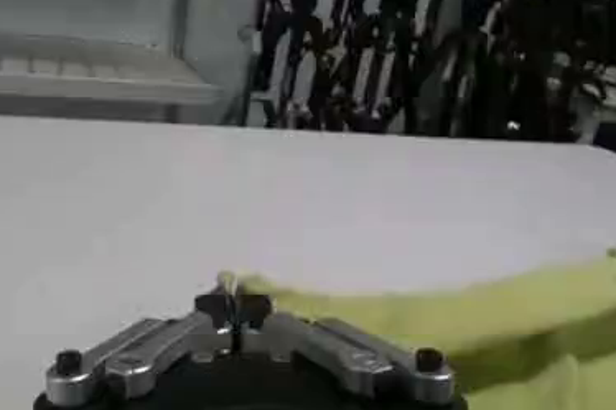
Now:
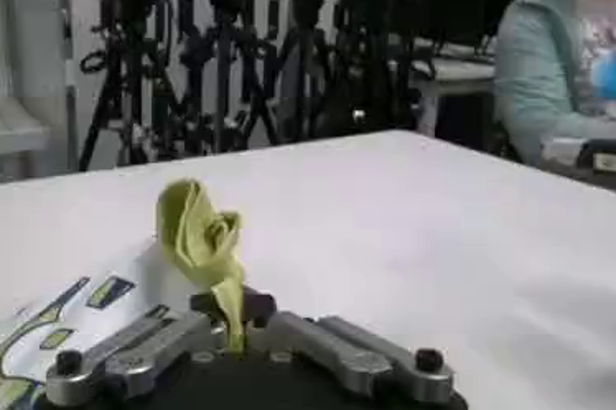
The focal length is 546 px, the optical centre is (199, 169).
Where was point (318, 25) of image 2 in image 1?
[483, 28]
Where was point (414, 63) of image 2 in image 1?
[582, 83]
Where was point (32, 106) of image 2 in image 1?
[193, 65]
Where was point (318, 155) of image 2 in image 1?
[514, 155]
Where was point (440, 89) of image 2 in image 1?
[603, 116]
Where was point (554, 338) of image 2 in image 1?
out of view
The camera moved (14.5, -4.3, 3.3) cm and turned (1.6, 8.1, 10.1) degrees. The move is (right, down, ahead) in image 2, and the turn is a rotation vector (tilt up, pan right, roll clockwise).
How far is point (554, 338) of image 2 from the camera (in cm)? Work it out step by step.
Match in image 1: out of view, so can't triangulate
Estimated depth ≈ 35.7 cm
